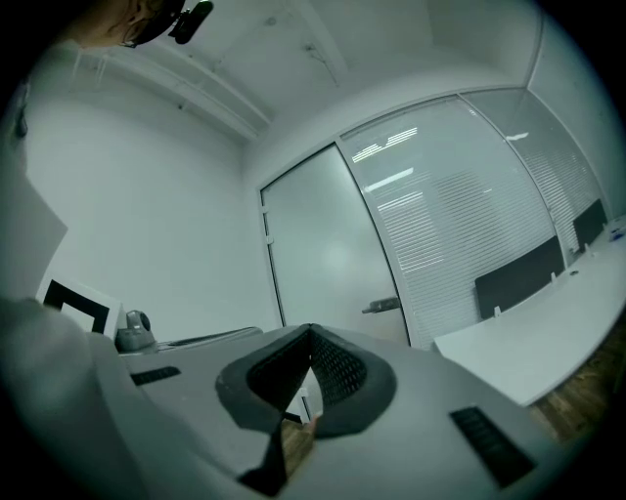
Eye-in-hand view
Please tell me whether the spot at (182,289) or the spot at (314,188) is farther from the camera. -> The spot at (314,188).
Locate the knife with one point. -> Not in view.
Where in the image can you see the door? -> (333,254)
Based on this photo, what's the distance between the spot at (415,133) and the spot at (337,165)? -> 68.2 cm.
